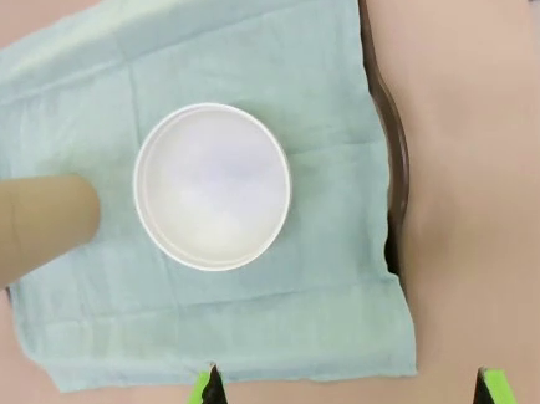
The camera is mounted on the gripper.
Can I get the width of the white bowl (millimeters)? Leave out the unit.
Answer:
114
